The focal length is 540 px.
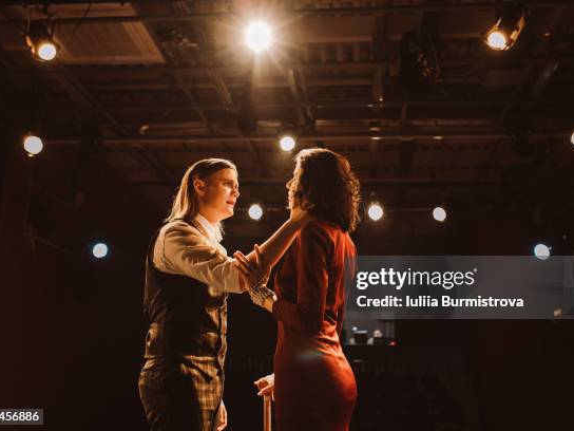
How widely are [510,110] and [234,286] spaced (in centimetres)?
561

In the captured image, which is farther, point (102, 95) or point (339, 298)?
point (102, 95)

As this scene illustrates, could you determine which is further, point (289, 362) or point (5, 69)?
point (5, 69)

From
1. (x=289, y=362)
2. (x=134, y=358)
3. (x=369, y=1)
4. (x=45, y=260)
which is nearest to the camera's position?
(x=289, y=362)

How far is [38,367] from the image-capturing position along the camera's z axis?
6.67m

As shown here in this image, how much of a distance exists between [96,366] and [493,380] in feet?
20.7

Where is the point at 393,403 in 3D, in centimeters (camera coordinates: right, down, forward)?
(138, 244, 710)

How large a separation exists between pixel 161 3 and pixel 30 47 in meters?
1.18

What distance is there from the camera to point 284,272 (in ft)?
5.44

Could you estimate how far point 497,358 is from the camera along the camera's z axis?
8882 millimetres

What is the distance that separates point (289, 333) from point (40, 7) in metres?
4.26

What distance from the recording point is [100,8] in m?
4.55

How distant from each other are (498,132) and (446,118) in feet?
2.61

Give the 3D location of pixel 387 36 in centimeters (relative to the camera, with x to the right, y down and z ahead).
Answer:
(94, -167, 508)

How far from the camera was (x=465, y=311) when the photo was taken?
9.58 metres

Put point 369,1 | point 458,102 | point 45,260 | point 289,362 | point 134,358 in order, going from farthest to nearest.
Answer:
point 134,358 → point 45,260 → point 458,102 → point 369,1 → point 289,362

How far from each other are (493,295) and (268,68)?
223 inches

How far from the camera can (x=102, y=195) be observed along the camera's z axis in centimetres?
848

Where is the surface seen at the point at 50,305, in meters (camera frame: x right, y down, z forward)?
(-3.02, 1.15, 6.94)

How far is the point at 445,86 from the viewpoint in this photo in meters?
6.20

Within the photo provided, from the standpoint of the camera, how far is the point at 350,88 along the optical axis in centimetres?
640

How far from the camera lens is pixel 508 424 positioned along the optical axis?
8.55 m

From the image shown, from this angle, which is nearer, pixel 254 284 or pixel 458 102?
pixel 254 284
